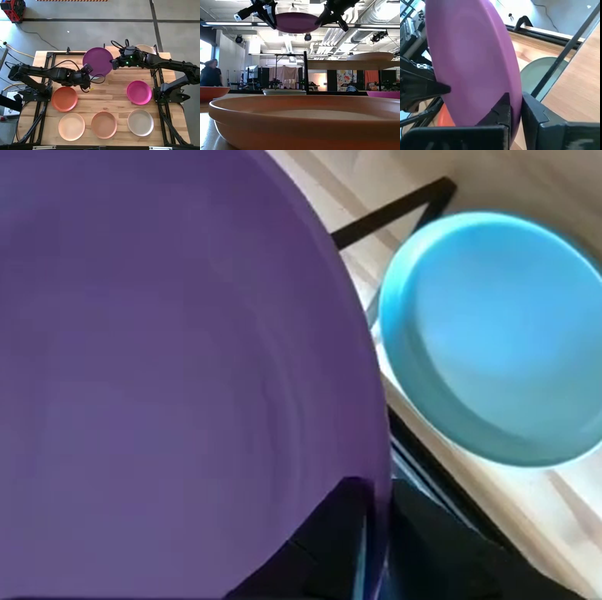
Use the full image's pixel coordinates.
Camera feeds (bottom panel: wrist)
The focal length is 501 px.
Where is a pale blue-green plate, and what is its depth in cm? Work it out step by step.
Position in the image: (507, 334)
Endpoints: (418, 229), (595, 448)
Size in pixels = √((595 − 418)² + (448 − 229)²) = 282 px
Physical size ≈ 18.2 cm
Depth = focal length × physical size ÷ size in pixels = 501 × 18.2 ÷ 282 = 32.3 cm
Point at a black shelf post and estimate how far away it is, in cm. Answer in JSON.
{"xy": [394, 212], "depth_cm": 27.9}
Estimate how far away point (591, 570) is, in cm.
39.4
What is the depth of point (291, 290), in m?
0.115
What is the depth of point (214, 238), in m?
0.123
